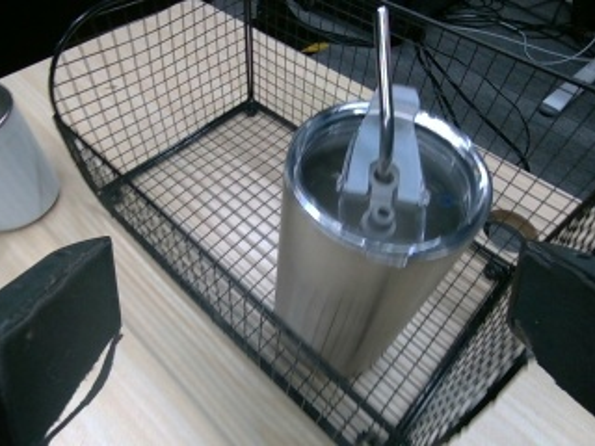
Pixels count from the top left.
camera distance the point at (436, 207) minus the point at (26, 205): -0.164m
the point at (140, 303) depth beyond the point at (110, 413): 0.047m
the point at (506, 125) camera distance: 1.442m
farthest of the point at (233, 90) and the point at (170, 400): the point at (233, 90)
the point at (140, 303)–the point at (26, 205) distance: 0.134m
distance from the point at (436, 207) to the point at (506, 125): 1.478m
